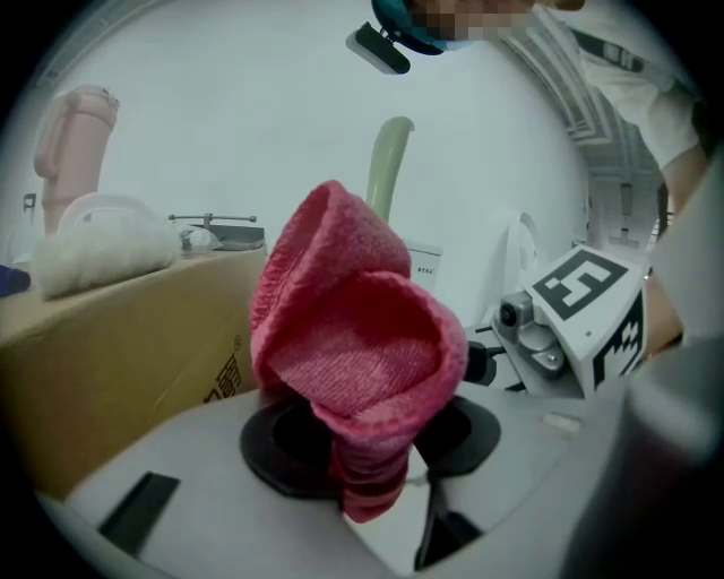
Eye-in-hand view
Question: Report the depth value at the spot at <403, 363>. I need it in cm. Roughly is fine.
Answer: 6 cm

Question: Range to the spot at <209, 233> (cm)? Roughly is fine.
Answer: 29 cm

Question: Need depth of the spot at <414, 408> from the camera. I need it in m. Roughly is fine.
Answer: 0.06 m

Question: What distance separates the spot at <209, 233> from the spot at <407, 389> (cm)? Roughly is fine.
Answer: 46 cm

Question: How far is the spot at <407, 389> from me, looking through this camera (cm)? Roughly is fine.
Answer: 7 cm

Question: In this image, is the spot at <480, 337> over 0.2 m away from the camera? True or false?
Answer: False

